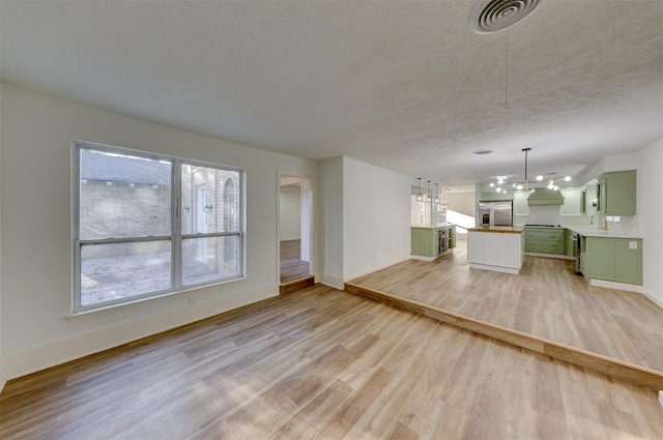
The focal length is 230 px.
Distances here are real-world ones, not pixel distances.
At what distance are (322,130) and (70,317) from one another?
11.5ft

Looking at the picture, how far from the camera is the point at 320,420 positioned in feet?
5.56

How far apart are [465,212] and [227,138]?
1148cm

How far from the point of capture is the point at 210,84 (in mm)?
2047

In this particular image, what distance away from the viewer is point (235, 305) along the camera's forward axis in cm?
368

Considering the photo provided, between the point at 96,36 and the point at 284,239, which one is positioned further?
the point at 284,239

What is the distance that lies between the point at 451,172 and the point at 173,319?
678 cm

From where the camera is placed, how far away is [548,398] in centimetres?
188

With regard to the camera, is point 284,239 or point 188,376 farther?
point 284,239

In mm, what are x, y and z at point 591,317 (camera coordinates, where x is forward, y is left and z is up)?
(3045, -3422, -1284)

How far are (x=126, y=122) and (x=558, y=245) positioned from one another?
10.3 metres

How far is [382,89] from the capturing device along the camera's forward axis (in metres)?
2.12

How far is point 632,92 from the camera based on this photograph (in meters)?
2.16

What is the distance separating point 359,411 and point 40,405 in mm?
2526

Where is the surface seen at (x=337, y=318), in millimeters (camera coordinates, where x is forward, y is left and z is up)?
(3350, -83, -1427)

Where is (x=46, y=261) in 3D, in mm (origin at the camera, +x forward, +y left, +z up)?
(2277, 2814, -409)

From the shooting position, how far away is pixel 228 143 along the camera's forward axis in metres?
3.62

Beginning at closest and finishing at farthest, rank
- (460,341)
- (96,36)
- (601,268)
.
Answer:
(96,36) → (460,341) → (601,268)

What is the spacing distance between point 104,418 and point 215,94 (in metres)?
2.79

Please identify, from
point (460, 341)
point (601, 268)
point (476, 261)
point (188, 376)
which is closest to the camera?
point (188, 376)

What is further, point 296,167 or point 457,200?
point 457,200

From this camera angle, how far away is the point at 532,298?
3719 mm

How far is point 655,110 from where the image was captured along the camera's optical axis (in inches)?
98.9
